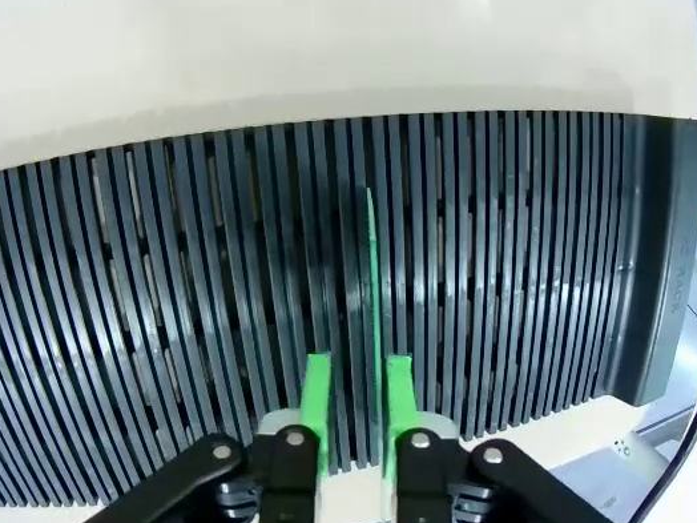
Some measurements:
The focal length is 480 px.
<question>Which lies at the greater depth: the surface at 628,220 or the surface at 188,93? Return JSON.</question>
<answer>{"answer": "surface at 628,220"}</answer>
<question>Compute the norm of the vector from the surface at 342,521 to the surface at 389,116. (in mm) Return JSON.</question>
<answer>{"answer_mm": 246}</answer>
<question>Quick one: depth of the surface at 538,173 in mm? Return JSON.</question>
<answer>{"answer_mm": 217}</answer>
<question>how far away is the surface at 254,201 from the camera in this shot
(in mm) Return JSON.</question>
<answer>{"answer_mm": 192}</answer>
<question>is the surface at 389,116 further away than 500 millimetres from cam
Return JSON.</question>
<answer>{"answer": false}</answer>
<question>Estimate the real-world distance between the surface at 254,201 and the surface at 596,381. (in mm) Return JSON.</question>
<answer>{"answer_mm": 234}</answer>
